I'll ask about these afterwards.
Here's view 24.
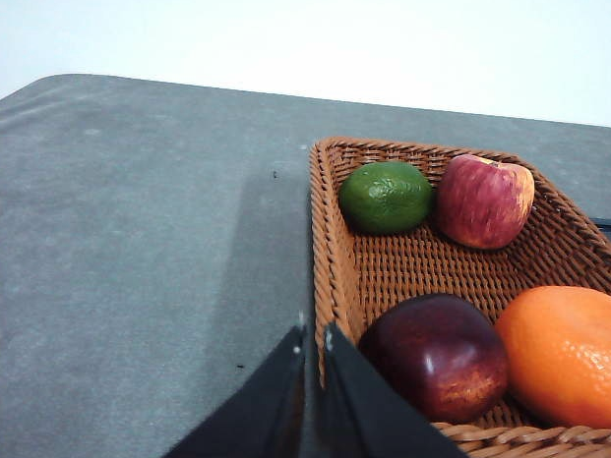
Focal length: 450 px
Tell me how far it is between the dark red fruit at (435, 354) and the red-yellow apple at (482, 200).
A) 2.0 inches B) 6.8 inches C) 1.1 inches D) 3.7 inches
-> B
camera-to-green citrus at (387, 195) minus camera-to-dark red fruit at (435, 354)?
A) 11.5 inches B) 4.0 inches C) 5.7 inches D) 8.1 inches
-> C
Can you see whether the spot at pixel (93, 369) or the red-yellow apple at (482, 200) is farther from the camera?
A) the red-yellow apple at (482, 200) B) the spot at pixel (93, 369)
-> A
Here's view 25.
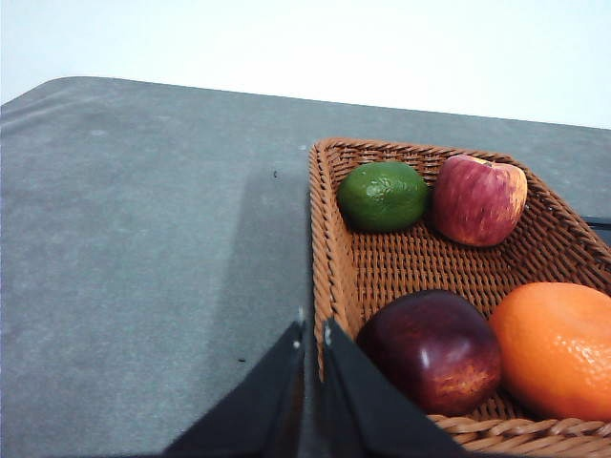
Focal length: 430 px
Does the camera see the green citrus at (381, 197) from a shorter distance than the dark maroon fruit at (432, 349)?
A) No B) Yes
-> A
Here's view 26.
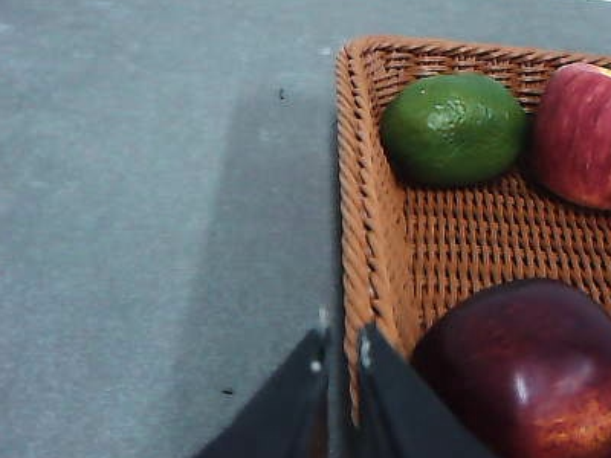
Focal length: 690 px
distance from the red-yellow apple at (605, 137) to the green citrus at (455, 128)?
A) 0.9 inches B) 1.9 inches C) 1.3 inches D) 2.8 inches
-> D
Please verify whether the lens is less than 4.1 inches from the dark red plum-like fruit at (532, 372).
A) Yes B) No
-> B
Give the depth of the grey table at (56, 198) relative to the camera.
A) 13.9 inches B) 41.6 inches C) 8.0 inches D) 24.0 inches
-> A
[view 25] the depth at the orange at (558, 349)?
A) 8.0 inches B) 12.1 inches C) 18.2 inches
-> A
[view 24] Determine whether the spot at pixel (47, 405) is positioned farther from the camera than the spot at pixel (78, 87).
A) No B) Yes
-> A
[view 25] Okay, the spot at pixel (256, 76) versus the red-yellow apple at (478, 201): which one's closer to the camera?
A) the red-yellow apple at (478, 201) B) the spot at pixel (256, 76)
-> A
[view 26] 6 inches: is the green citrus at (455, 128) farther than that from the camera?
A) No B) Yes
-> B
